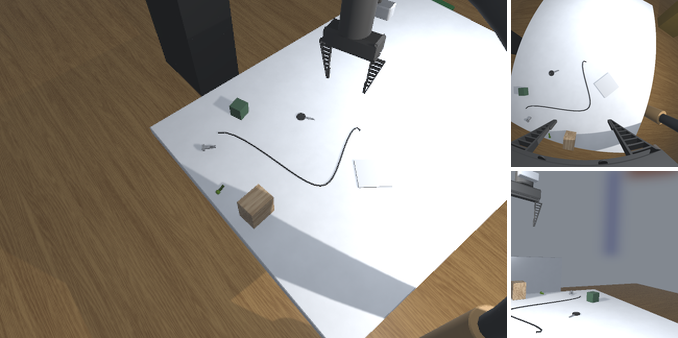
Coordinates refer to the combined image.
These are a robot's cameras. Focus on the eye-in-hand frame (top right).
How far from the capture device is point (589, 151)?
4.172ft

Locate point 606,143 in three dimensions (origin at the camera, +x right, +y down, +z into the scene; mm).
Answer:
(68, 328, 432)

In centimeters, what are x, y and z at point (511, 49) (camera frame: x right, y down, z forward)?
(-121.1, -50.4, 92.3)

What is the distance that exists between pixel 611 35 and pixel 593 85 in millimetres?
273

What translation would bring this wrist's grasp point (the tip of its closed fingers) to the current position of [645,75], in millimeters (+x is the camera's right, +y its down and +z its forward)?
(290, -98, 320)

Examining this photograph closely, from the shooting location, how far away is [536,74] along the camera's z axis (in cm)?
39.7

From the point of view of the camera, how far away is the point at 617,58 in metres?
0.431

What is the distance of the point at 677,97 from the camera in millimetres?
1426

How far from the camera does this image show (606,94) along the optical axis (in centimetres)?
42.3

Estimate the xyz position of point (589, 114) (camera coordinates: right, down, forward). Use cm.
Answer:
(-2.1, 14.5, 42.2)

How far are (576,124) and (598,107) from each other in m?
0.137

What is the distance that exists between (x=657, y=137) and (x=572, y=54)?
2116 mm

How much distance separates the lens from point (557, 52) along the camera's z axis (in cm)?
40.5

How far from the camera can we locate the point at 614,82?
426 millimetres

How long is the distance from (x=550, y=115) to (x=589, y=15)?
56.4cm

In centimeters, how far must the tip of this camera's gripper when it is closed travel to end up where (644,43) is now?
52.4

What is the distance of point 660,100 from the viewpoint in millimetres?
1374

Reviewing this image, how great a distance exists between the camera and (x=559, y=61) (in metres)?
0.406

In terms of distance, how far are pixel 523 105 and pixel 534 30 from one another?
42.8 cm

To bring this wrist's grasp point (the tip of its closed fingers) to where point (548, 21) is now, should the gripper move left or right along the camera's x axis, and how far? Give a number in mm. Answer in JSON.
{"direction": "left", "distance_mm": 234}

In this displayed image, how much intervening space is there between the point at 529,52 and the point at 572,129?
458mm
